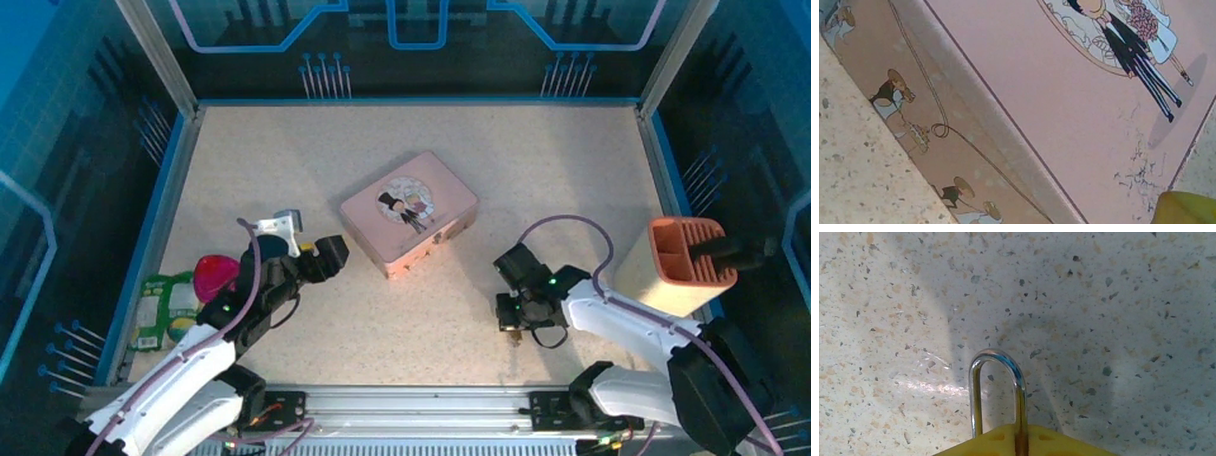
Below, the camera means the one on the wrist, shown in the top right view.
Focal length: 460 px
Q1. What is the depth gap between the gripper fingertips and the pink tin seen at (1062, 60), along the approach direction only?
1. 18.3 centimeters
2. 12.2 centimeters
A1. 2. 12.2 centimeters

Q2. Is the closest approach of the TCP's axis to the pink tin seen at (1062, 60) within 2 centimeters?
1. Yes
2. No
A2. 2. No

